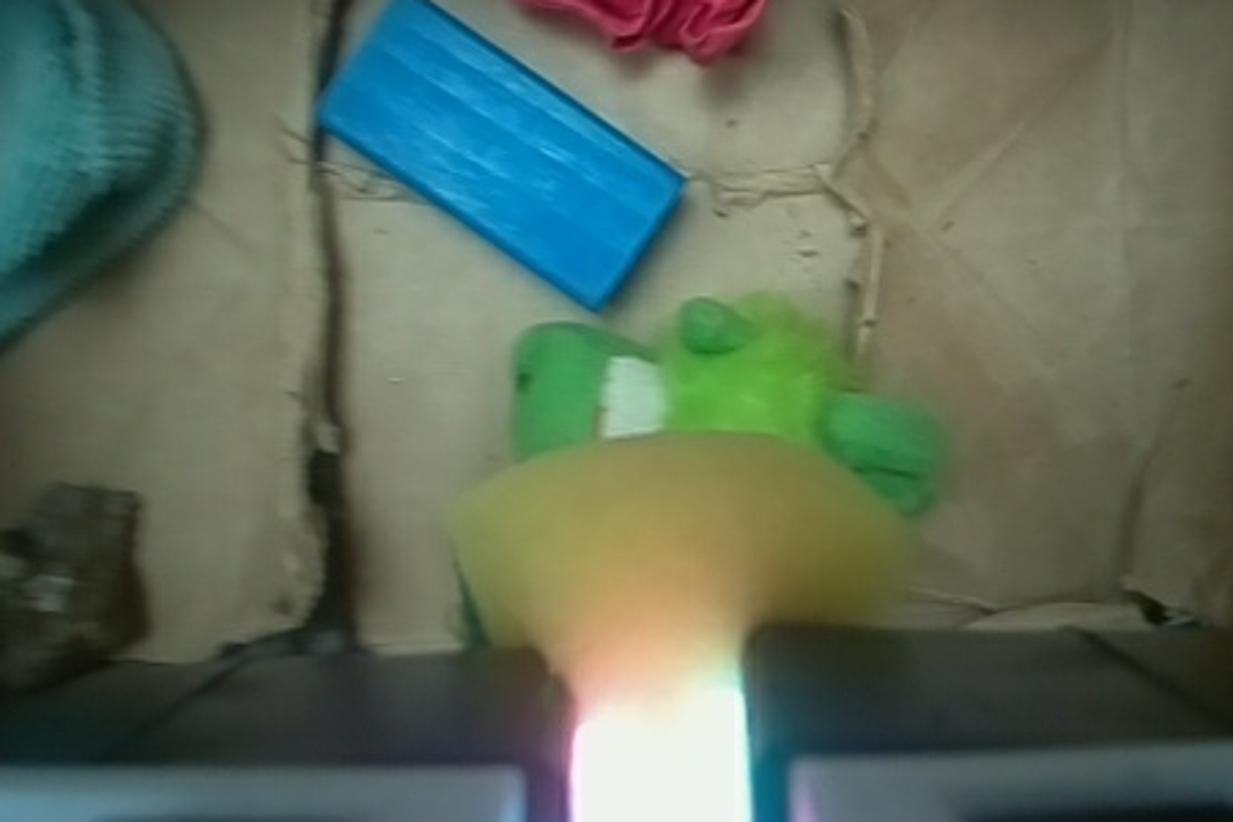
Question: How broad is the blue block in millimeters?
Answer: Looks like 29 mm.

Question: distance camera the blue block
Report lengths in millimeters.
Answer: 162 mm.

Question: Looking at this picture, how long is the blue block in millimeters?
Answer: Best guess, 63 mm.

